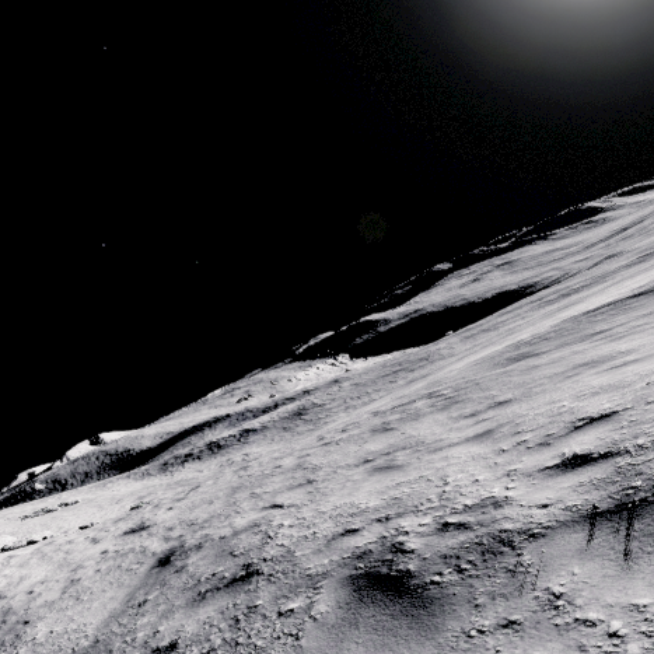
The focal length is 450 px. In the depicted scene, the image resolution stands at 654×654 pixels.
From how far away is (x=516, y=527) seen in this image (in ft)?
10.5

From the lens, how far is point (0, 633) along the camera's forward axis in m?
7.33

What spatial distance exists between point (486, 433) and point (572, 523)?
394 centimetres

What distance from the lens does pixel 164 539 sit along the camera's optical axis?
935cm

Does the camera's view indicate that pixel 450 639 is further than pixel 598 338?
No

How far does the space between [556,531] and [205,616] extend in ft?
11.6

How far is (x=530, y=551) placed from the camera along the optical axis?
2.84 meters

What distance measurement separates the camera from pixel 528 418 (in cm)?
633

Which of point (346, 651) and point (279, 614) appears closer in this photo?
point (346, 651)

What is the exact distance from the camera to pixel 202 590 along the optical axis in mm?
5343

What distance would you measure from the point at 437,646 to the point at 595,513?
131 cm

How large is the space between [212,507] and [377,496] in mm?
6313

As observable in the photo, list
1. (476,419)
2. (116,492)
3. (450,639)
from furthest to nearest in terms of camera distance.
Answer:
1. (116,492)
2. (476,419)
3. (450,639)

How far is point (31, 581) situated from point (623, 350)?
13.4 m

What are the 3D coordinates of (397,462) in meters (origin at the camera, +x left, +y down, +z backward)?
(-1.15, 2.25, -7.50)

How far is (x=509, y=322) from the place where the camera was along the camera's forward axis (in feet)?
201

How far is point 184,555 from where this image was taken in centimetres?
744

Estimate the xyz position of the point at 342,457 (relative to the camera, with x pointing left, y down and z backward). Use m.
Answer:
(-0.34, 2.94, -10.15)

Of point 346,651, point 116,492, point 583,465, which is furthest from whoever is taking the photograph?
point 116,492

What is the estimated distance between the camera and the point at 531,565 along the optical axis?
271 centimetres

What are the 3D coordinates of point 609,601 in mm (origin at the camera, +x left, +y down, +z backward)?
(-1311, 1276, -2146)

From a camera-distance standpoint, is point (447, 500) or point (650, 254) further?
point (650, 254)

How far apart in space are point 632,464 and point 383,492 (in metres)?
3.15
